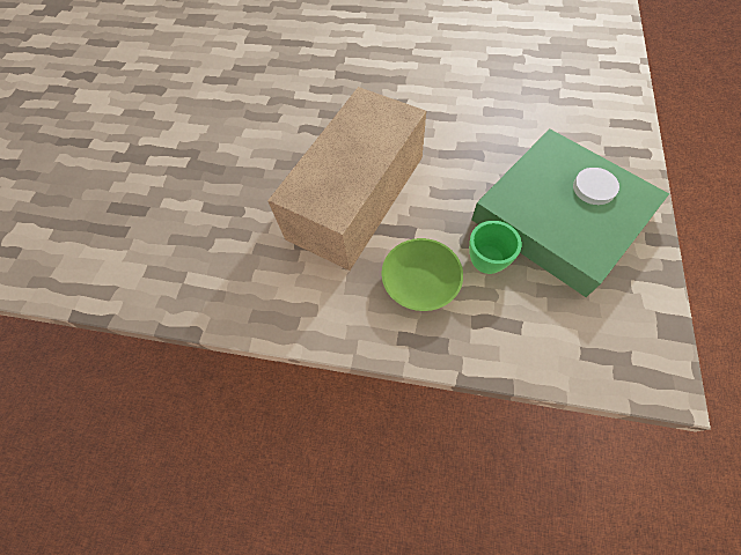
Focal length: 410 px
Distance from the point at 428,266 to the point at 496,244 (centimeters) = 9.7
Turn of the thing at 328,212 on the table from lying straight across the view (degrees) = 61
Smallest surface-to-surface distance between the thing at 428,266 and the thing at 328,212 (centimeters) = 4.0
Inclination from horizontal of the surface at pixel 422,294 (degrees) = 3
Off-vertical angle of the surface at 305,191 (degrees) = 90
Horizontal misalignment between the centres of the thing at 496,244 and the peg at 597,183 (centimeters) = 16.5
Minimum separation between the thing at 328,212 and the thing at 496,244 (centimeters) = 12.6
